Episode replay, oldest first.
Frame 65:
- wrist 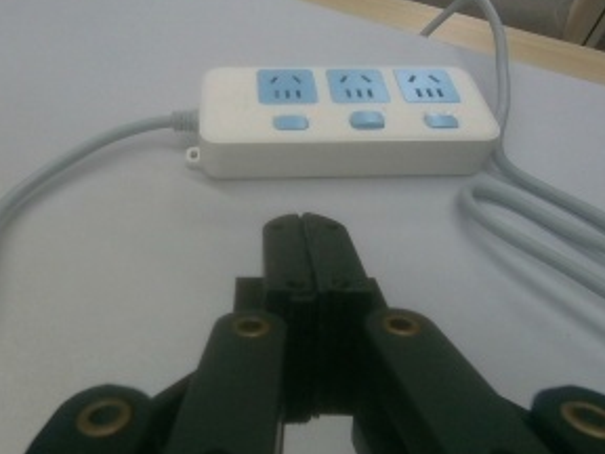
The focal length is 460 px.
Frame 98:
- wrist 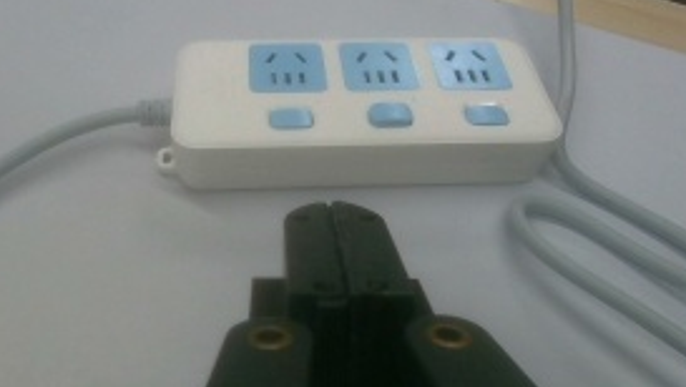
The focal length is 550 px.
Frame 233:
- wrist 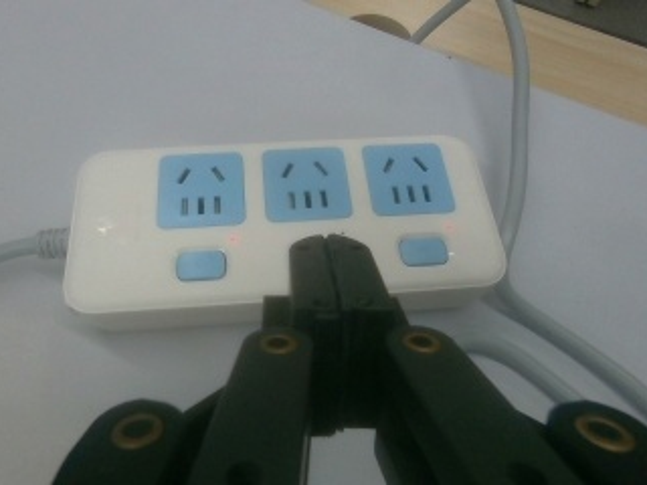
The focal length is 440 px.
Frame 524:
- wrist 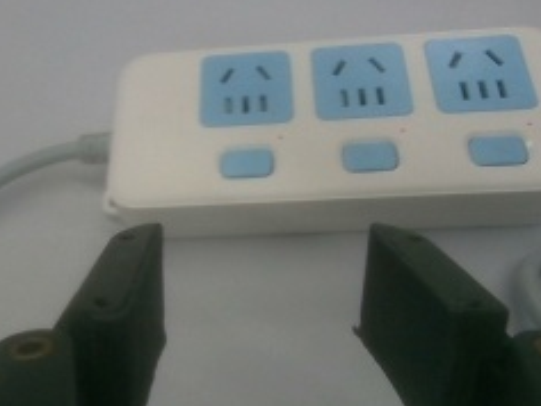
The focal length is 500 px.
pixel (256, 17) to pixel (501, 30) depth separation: 4.9 cm
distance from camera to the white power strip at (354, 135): 17.7 cm
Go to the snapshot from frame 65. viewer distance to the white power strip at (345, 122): 25.2 cm
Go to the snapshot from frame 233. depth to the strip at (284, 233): 16.7 cm
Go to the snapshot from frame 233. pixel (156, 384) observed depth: 16.6 cm
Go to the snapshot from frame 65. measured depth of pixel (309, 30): 36.8 cm
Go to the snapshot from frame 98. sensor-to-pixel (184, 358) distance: 18.9 cm
